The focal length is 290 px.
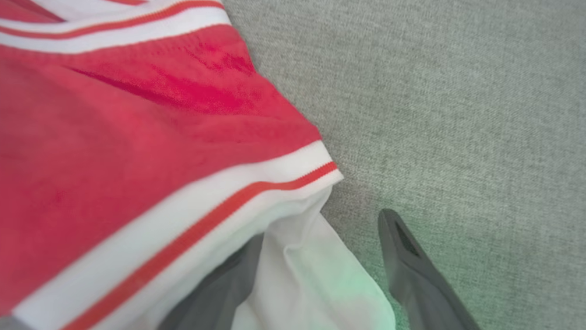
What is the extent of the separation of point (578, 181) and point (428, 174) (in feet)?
0.235

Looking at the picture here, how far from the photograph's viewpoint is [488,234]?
0.114 meters

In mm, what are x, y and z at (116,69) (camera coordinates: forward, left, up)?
(105, 61, 33)

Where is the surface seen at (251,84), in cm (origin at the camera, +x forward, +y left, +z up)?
(11.2, 1.6, 3.1)

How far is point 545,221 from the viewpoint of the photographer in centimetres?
11.4

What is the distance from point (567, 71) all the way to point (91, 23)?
0.685 feet

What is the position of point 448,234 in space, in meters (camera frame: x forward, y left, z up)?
(0.114, -0.064, -0.028)

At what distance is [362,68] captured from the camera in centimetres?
12.7

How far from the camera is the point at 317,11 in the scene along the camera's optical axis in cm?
13.2

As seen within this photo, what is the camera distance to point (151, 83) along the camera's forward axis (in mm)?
106

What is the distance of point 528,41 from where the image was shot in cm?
13.1

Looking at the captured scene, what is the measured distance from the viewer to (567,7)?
0.137m

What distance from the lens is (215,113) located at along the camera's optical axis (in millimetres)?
105

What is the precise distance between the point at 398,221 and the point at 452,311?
0.112 feet

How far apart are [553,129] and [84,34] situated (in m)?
0.197

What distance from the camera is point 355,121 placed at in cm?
12.2

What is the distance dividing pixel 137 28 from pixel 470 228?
5.94 inches

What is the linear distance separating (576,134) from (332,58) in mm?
120
